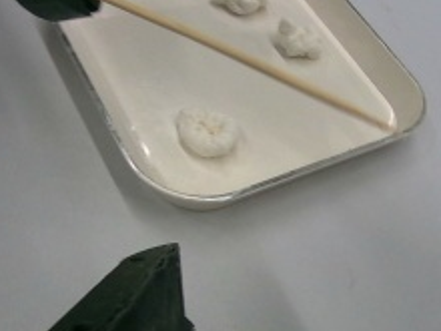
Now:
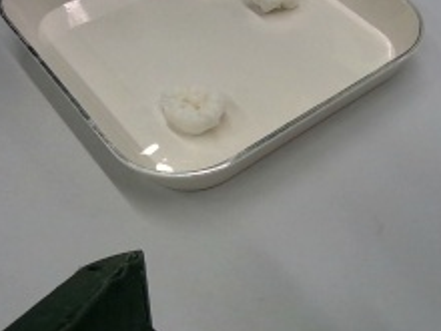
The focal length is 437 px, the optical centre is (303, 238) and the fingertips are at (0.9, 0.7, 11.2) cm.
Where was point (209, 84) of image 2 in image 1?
[226, 113]
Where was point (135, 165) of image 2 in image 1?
[145, 177]
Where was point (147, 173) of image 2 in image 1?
[155, 187]
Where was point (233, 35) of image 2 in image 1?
[255, 70]
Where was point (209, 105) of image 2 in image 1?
[223, 134]
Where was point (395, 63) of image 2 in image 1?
[398, 137]
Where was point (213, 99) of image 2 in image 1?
[228, 129]
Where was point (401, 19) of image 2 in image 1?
[408, 96]
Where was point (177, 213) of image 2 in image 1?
[172, 228]
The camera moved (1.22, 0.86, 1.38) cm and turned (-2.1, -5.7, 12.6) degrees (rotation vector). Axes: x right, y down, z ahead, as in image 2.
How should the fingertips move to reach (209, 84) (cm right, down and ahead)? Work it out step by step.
Match in image 1: (226, 113)
Lens distortion: small
Without the rotation = (226, 113) rotated by (2.1, 5.7, -12.6) degrees = (242, 113)
Parallax in x = 242 − 209 = 33 px
Pixels from centre = 242 − 303 = -61 px
Depth = (focal length × move right − pixels from centre × move ahead) ÷ parallax = (437 × 1.22 − (-61) × 1.38) ÷ 33 = (533.14 − (-84.18)) ÷ 33 = 617.32 ÷ 33 = 18.7 cm
Right of the camera = (x − centre x) × depth ÷ focal length = (209 − 303) × 18.7 ÷ 437 = -4.0 cm
Down from the camera = (y − centre y) × depth ÷ focal length = (84 − 238) × 18.7 ÷ 437 = -6.6 cm
Offset = (right, down, depth) − fingertips = (-4.0, -6.6, 18.7) − (0.9, 0.7, 11.2) = (-4.9, -7.3, 7.5) cm
Would closing now pinch that exact spot? no
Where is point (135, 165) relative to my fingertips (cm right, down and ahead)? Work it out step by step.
Match in image 1: (145, 177)
Lens distortion: small
Without the rotation = (145, 177) rotated by (2.1, 5.7, -12.6) degrees = (181, 193)
Parallax in x = 181 − 135 = 46 px
Pixels from centre = 181 − 303 = -122 px
Depth = (focal length × move right − pixels from centre × move ahead) ÷ parallax = (437 × 1.22 − (-122) × 1.38) ÷ 46 = (533.14 − (-168.36)) ÷ 46 = 701.5 ÷ 46 = 15.2 cm
Right of the camera = (x − centre x) × depth ÷ focal length = (135 − 303) × 15.2 ÷ 437 = -5.8 cm
Down from the camera = (y − centre y) × depth ÷ focal length = (165 − 238) × 15.2 ÷ 437 = -2.5 cm
Offset = (right, down, depth) − fingertips = (-5.8, -2.5, 15.2) − (0.9, 0.7, 11.2) = (-6.7, -3.2, 4.0) cm
Would closing now pinch that exact spot? no
